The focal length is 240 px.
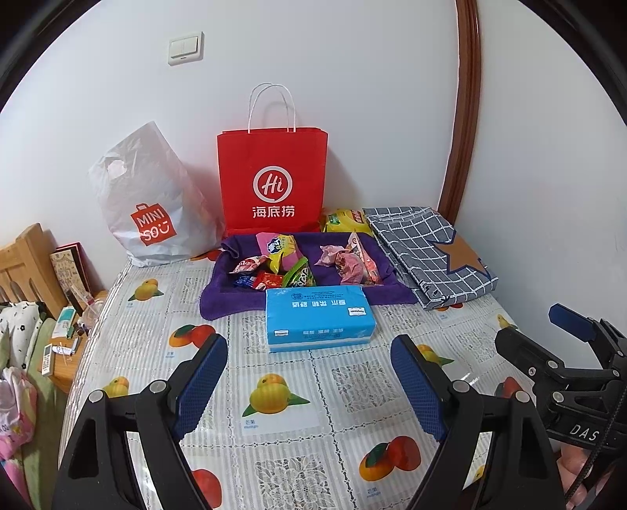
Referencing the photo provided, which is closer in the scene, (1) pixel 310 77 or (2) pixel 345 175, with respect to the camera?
(1) pixel 310 77

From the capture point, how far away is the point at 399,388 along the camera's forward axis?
0.296 metres

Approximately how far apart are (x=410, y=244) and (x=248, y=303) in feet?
1.364

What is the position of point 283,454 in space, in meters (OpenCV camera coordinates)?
(-0.030, 0.213, 0.223)

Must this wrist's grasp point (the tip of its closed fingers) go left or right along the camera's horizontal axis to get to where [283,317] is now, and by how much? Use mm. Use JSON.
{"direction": "left", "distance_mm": 35}

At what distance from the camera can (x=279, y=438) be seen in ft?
0.783

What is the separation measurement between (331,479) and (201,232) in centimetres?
51.7

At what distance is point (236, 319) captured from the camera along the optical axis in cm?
38.9

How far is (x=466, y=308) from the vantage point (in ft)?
1.413

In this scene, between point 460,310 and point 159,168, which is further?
point 460,310

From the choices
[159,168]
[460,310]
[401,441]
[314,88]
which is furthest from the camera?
[314,88]

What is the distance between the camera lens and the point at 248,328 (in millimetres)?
376

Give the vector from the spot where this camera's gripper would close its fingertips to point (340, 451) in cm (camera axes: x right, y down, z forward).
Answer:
(3.8, 17.9, 9.8)

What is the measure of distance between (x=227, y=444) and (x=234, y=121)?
2.084ft

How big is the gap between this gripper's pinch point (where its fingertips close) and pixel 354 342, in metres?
0.245

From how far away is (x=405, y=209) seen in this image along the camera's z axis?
2.123 feet

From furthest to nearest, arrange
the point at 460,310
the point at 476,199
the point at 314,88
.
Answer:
1. the point at 476,199
2. the point at 314,88
3. the point at 460,310

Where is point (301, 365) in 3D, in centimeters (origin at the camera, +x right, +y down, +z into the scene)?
(-1.2, 13.3, 33.0)

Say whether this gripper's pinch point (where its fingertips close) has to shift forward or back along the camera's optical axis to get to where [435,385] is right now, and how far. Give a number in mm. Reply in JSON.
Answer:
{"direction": "back", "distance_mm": 57}

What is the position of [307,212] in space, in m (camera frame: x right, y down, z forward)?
(-0.005, -0.136, 0.542)

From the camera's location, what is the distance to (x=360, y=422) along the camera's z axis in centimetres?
25.9

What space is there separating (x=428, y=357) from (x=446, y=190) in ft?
1.986

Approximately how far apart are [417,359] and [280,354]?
28.1 cm

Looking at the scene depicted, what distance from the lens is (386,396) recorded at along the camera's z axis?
287mm

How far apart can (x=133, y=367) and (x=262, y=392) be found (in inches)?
8.50

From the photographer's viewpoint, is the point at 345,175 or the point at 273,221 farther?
the point at 345,175

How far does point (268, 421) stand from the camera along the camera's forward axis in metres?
0.255
